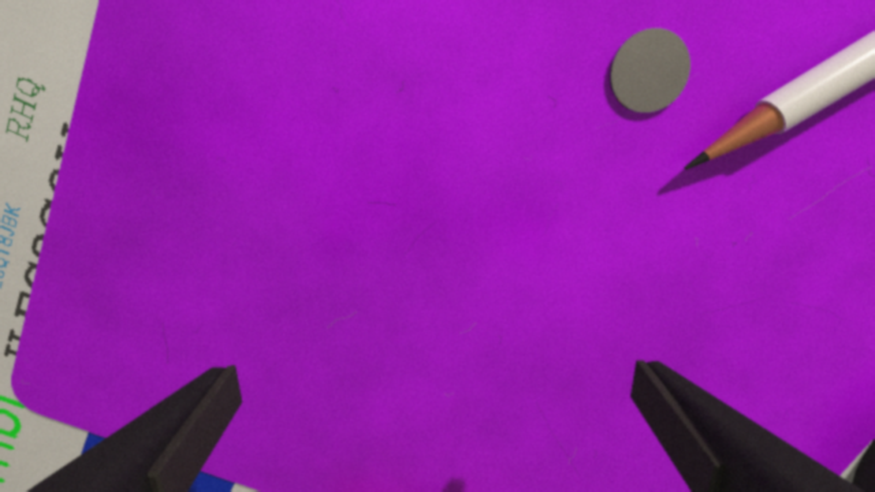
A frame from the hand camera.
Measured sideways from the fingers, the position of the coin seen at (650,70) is 0.07 meters right.
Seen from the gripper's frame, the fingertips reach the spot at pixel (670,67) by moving 0.07 meters right, 0.08 meters up and 0.05 meters forward.
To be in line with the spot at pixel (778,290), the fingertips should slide 0.13 meters right.
